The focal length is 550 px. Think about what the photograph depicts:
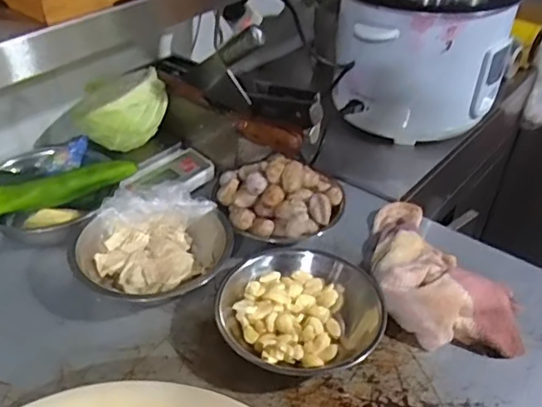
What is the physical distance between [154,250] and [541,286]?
513 millimetres

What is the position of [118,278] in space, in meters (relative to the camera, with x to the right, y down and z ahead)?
(-0.198, 0.099, 0.700)

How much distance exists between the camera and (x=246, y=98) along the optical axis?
868 millimetres

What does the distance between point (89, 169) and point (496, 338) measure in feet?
1.838

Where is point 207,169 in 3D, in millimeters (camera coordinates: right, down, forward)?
(-103, -52, 892)

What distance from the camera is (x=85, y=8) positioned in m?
0.555

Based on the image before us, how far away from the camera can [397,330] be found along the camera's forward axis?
2.143 ft

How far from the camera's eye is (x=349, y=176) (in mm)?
1067

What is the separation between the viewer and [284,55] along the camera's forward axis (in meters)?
1.262

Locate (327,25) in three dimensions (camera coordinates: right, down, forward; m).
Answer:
(0.114, -0.361, 1.164)

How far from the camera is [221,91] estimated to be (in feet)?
2.882

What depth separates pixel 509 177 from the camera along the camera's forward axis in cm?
169.8

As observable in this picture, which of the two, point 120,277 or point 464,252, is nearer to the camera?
point 120,277

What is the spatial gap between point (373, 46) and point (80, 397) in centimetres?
68.5

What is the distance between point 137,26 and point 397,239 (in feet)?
1.844

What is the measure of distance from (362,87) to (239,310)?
0.502 m

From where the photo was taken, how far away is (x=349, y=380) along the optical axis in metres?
0.599

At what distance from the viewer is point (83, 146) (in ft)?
2.763

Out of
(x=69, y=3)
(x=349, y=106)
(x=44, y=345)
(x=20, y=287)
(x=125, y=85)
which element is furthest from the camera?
(x=349, y=106)

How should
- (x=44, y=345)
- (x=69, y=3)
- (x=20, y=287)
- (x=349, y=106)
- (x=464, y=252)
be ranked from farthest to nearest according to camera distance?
(x=349, y=106) > (x=464, y=252) > (x=20, y=287) > (x=44, y=345) > (x=69, y=3)

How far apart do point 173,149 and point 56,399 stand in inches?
19.00

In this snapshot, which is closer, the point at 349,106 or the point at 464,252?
the point at 464,252
